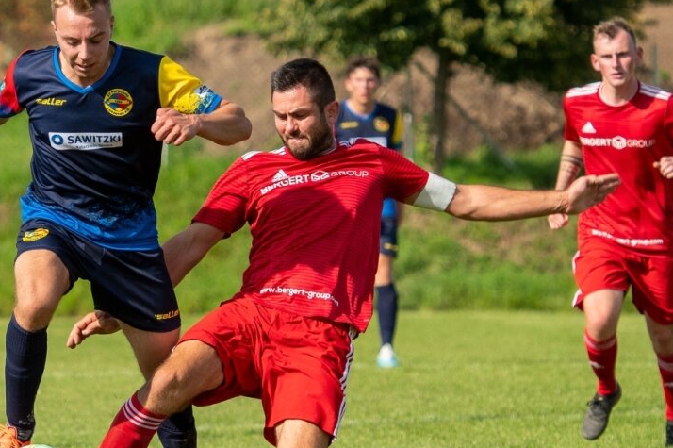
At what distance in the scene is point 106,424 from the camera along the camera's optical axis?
17.2 meters

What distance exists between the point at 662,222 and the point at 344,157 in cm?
462

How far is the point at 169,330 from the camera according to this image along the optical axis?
37.6 ft

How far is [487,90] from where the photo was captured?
44.4 metres

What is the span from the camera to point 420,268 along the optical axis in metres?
35.2

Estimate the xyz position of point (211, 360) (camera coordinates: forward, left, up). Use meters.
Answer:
(10.22, 0.50, -0.54)

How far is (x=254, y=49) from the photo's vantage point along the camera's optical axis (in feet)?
151

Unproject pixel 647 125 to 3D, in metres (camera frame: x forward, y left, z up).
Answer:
(15.10, -1.82, 0.57)

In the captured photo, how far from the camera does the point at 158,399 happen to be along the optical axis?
1012 centimetres

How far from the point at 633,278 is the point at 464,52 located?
19930 millimetres

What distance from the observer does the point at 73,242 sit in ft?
37.0

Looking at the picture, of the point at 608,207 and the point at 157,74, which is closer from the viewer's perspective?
the point at 157,74

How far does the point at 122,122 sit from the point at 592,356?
4.90 m

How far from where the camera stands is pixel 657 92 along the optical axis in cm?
1534

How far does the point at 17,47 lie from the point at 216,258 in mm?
20052

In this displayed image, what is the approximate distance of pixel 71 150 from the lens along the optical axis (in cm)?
1137

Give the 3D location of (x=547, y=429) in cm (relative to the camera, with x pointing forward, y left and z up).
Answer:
(1590, -130, -127)

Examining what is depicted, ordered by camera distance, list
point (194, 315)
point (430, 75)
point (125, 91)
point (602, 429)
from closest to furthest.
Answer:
point (125, 91) → point (602, 429) → point (194, 315) → point (430, 75)

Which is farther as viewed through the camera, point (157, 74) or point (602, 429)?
point (602, 429)

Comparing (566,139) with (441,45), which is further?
(441,45)

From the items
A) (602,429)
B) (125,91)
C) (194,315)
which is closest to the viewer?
(125,91)

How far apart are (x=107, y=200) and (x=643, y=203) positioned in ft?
15.1

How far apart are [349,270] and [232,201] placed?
0.69 m
